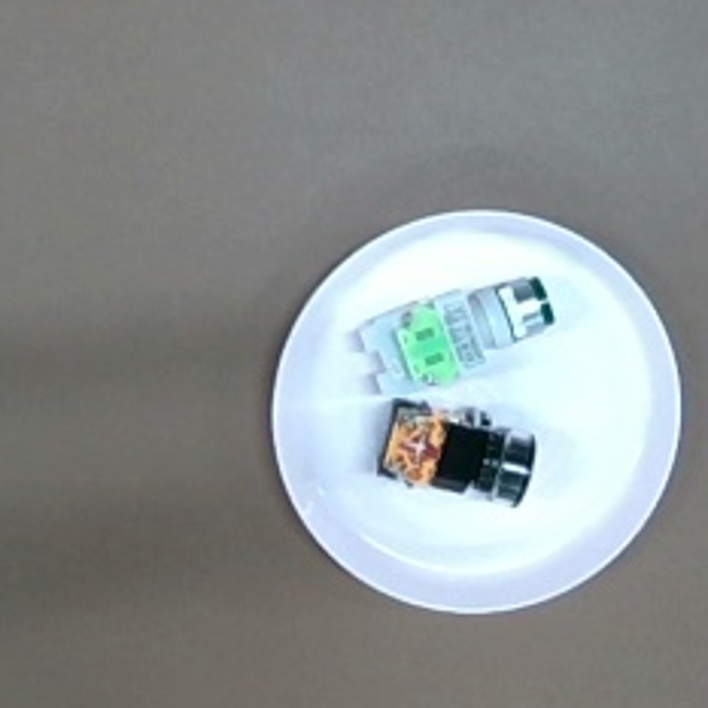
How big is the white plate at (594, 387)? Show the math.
Actual span ~ 18.5 cm
Edges: (271, 413), (679, 413)
Span in the image = 679 - 271 = 408 px
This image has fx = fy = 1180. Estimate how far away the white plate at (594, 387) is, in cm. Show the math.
Depth = focal length * actual span / span in the image = 1180 * 18.5 / 408 = 53.5 cm
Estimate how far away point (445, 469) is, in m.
0.52
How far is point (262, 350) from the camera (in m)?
0.54
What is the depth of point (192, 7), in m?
0.52
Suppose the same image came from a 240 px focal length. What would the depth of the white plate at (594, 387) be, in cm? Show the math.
Depth = focal length * actual span / span in the image = 240 * 18.5 / 408 = 10.9 cm
